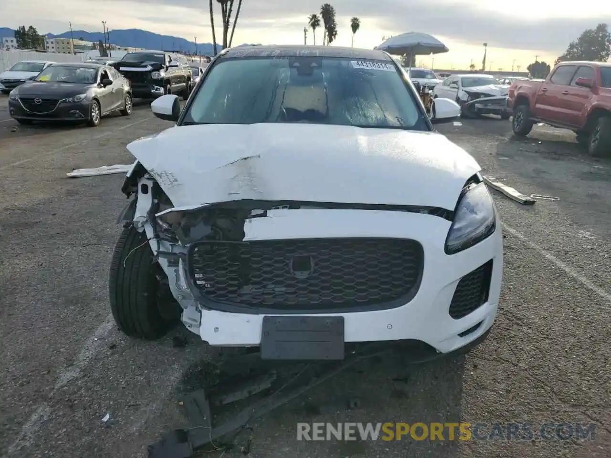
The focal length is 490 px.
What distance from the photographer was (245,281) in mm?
2096

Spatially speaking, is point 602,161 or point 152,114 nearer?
point 602,161

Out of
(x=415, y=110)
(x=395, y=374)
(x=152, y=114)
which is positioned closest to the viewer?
(x=395, y=374)

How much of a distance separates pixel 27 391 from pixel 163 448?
92cm

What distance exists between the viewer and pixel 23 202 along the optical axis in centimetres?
568

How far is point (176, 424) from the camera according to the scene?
226cm

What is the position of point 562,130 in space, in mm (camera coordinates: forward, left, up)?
(15477, -8187, 3160)

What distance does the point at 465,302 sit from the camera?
2.19m

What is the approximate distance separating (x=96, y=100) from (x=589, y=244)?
1144cm

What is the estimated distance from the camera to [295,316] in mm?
2008

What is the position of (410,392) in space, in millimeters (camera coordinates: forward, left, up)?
(2529, -549, -853)

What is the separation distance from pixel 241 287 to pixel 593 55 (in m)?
70.3

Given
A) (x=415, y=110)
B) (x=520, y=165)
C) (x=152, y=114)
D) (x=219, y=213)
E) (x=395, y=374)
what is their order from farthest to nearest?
(x=152, y=114)
(x=520, y=165)
(x=415, y=110)
(x=395, y=374)
(x=219, y=213)

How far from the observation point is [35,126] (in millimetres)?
11977

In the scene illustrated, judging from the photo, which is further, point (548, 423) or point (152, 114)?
point (152, 114)

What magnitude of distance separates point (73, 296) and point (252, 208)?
2.09 m

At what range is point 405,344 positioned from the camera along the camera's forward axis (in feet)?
6.79

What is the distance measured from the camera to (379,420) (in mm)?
2324

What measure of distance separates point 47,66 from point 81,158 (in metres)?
6.31

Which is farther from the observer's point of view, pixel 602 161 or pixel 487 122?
pixel 487 122

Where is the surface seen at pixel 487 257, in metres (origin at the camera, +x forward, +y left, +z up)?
(2.23, -0.84, -0.13)

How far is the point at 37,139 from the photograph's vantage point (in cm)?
1014

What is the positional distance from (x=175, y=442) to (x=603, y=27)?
239 feet
